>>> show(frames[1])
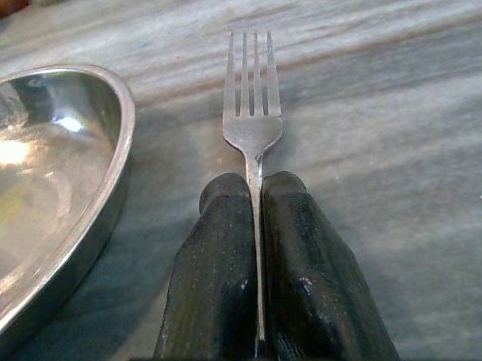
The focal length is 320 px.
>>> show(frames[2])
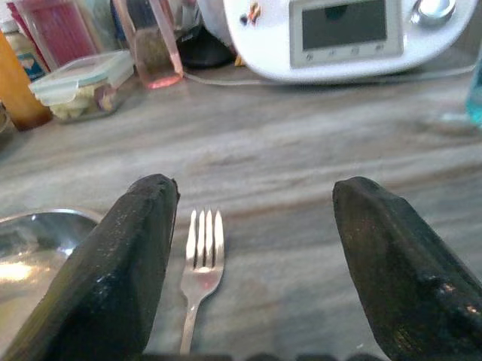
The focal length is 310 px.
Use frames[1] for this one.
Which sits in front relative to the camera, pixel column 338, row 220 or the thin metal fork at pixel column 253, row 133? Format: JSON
{"estimate": "pixel column 338, row 220"}
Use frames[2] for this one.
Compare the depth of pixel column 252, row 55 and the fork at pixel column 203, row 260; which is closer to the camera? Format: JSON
{"estimate": "fork at pixel column 203, row 260"}
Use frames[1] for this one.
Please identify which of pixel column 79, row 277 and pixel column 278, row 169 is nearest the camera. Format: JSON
{"estimate": "pixel column 79, row 277"}
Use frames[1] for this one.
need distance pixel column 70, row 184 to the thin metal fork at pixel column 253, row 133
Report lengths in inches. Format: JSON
{"estimate_in": 3.1}
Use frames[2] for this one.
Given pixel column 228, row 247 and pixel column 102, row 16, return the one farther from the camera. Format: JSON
{"estimate": "pixel column 102, row 16"}
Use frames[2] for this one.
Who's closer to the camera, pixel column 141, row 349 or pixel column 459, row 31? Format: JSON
{"estimate": "pixel column 141, row 349"}
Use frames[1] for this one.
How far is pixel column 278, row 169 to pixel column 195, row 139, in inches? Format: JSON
{"estimate_in": 1.5}
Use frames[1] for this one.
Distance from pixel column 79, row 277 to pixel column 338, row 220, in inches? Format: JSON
{"estimate_in": 3.0}
